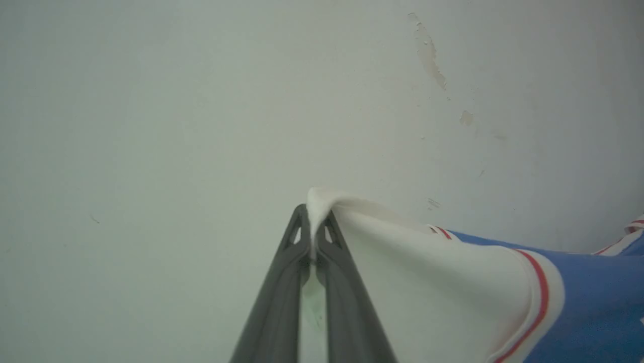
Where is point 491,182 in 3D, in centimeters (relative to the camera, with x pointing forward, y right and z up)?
(26.9, 19.0, -0.5)

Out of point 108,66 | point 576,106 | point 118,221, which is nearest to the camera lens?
point 118,221

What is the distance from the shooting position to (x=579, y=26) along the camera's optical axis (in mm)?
315

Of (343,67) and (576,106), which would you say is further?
(576,106)

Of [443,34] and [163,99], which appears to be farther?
[443,34]

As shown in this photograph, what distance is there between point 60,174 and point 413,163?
1.169 ft

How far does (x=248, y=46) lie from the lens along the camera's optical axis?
0.792 feet

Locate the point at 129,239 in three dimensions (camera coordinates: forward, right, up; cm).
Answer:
(21.9, -17.0, -5.6)

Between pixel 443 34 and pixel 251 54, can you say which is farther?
pixel 443 34

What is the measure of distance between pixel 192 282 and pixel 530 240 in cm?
35.7

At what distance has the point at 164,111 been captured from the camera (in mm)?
232

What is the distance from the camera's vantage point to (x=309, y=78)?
247 millimetres

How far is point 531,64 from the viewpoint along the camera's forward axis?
290 mm

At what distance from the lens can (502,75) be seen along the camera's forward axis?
0.282m

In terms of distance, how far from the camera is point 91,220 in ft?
0.709

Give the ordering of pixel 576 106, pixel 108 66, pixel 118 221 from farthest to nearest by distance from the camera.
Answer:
pixel 576 106, pixel 108 66, pixel 118 221

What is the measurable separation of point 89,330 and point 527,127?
0.495 m

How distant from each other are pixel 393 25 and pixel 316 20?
0.085 m

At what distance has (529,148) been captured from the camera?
278 mm

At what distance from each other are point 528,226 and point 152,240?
389 mm

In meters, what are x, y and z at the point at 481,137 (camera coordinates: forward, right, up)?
(0.271, 0.181, 0.044)

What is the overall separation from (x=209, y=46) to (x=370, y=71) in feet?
0.542

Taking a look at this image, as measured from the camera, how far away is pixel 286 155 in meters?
0.240
